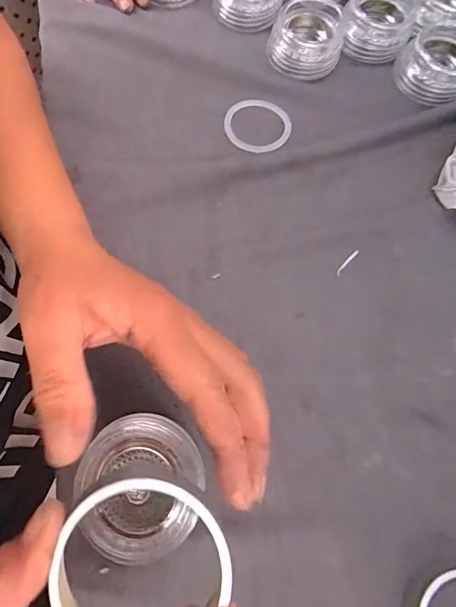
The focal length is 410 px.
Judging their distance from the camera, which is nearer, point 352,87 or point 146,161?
point 146,161

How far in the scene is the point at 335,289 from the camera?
31.8 centimetres

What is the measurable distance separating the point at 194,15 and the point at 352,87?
0.538 ft

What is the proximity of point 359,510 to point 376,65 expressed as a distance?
1.160ft

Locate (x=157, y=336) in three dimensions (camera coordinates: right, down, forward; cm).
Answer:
(-3.3, 1.4, 18.8)

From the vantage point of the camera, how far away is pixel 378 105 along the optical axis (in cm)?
35.9

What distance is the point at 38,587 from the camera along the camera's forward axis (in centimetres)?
14.4

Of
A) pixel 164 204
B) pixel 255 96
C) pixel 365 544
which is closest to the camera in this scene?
pixel 365 544

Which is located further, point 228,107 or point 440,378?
point 228,107

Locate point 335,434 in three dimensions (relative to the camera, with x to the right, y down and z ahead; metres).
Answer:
(0.070, 0.086, 0.298)

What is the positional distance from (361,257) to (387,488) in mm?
158

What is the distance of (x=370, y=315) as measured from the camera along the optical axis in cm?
31.6

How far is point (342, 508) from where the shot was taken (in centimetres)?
28.6

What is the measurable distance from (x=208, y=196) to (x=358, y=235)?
11.9 cm

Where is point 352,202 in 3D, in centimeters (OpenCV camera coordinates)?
(9.5, -8.2, 33.5)

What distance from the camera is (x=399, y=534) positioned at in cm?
28.4

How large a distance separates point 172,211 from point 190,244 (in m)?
0.03

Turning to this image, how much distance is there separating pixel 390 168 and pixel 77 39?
30.3 cm

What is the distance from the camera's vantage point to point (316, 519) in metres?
0.28

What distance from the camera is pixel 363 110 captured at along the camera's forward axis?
1.167 feet

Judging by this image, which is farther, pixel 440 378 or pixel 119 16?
pixel 119 16

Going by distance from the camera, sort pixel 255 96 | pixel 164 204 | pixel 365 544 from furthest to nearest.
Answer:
1. pixel 255 96
2. pixel 164 204
3. pixel 365 544

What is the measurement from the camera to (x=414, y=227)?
13.20 inches
